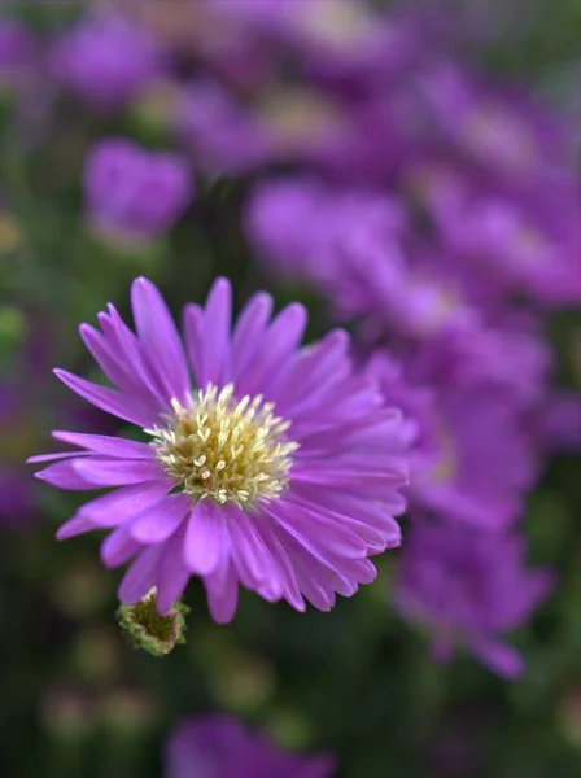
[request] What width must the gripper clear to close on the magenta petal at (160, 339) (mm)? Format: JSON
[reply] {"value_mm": 3}
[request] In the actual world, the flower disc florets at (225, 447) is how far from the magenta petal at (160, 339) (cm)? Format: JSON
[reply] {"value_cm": 1.4}
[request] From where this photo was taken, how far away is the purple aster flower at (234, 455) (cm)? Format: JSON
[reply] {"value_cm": 14.4}
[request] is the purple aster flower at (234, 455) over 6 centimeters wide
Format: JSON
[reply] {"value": false}
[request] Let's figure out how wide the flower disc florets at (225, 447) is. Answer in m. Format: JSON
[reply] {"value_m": 0.013}
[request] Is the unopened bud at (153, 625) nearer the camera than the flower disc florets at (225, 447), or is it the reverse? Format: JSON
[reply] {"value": "unopened bud"}
